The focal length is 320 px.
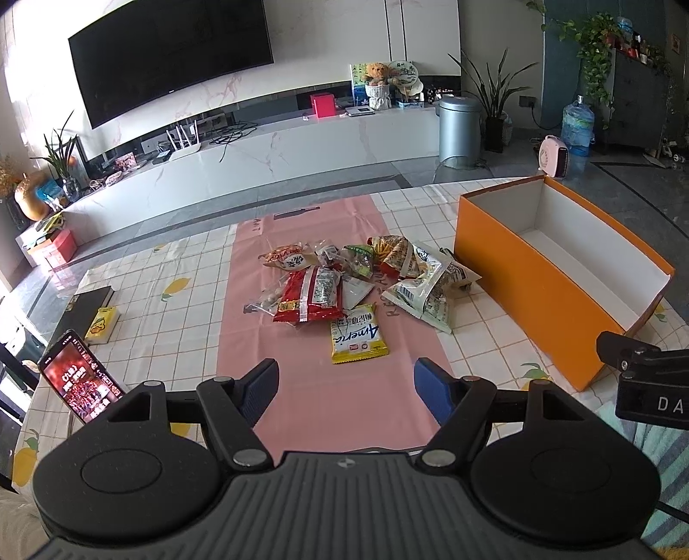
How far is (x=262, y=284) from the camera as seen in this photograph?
0.511 meters

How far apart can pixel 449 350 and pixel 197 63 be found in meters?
1.862

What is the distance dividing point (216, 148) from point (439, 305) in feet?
5.320

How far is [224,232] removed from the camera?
647mm

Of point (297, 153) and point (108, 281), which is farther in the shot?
point (297, 153)

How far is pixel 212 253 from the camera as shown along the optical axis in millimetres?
595

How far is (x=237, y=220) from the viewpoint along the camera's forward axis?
1511 mm

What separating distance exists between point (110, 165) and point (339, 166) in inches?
61.78

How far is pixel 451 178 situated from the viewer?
159.4 centimetres

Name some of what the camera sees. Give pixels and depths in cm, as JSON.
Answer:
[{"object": "large wall-mounted television", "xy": [172, 65], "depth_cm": 127.0}, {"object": "router", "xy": [185, 140], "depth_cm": 162.4}, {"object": "long white marble-look media console", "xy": [276, 151], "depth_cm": 164.0}, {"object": "teddy bear", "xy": [376, 71], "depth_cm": 156.0}]

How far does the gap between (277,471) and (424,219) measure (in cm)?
58.4

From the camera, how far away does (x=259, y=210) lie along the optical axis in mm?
1560

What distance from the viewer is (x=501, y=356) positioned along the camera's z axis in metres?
0.364

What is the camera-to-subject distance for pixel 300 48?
145.3 cm

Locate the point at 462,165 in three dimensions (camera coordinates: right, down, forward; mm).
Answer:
(678, -710, 1668)

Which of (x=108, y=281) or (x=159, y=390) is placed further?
(x=108, y=281)

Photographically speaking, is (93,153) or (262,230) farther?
(93,153)

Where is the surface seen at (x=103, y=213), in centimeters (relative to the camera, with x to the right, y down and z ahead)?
(-152.7, -48.0, 158.1)
